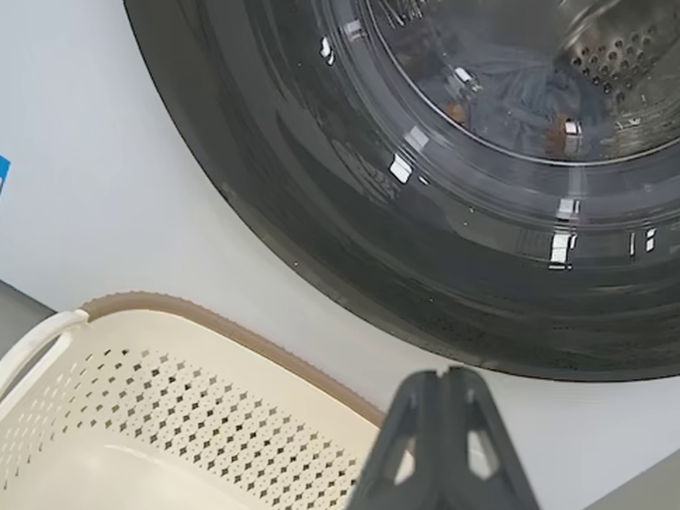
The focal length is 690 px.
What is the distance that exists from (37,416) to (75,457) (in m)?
0.075

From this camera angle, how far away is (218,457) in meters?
0.547

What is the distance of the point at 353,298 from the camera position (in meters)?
0.434

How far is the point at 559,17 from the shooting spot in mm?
372

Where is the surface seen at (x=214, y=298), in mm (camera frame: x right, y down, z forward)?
(-88, 32, 512)

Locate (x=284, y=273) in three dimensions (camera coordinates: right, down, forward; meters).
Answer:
(-0.036, 0.013, 0.482)

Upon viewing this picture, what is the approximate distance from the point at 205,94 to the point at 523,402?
30.6 centimetres

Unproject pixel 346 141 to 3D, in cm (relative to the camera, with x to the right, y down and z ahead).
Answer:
(0.4, -6.5, 40.1)

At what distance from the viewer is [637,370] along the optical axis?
400mm

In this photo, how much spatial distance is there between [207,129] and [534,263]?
20.4 cm

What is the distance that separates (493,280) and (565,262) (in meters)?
0.045

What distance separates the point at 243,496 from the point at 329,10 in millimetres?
370

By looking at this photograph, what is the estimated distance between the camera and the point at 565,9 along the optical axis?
368 millimetres

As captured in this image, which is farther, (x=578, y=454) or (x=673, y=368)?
(x=578, y=454)

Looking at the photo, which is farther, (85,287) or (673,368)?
(85,287)

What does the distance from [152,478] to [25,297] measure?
17.1 centimetres

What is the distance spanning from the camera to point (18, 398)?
0.401 metres

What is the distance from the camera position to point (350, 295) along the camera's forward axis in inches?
17.06

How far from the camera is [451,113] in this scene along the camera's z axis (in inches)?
16.29

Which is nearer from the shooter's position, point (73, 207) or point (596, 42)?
point (596, 42)

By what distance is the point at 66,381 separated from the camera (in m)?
0.468
